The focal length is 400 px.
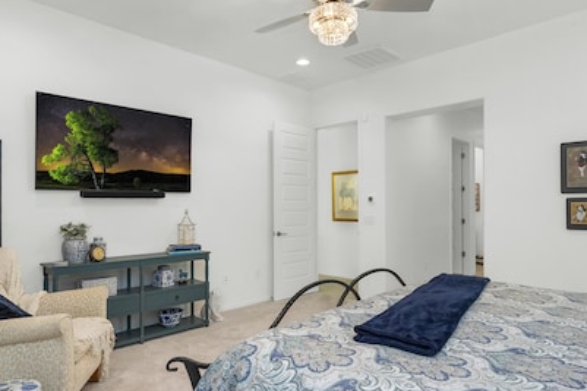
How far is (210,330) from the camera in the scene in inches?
160

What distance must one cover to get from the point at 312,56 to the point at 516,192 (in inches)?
102

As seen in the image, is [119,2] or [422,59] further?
[422,59]

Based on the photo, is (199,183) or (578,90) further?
(199,183)

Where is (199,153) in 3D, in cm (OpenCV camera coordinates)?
(-106, -47, 461)

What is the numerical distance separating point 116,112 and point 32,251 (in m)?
1.46

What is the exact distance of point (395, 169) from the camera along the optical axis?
204 inches

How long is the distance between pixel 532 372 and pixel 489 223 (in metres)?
3.07

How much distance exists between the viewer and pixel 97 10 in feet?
11.9

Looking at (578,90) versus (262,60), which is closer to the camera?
(578,90)

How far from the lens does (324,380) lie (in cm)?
119

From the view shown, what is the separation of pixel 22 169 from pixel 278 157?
9.05 ft

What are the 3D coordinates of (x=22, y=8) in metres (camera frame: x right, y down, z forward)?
(-2.25, -1.55, 3.47)

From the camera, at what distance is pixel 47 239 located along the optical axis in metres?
3.55

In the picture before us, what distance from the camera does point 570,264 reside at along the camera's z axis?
3504mm

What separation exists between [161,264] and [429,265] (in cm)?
379

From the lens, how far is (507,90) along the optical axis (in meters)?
3.96

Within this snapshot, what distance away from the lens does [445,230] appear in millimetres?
6208

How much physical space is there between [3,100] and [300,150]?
3.27 m

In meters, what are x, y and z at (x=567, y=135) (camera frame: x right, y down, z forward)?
(2.49, -0.54, 3.57)

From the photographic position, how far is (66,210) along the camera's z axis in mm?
3666

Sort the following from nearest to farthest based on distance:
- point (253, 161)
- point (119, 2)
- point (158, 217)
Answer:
point (119, 2) < point (158, 217) < point (253, 161)

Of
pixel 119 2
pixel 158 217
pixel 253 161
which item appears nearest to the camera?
pixel 119 2
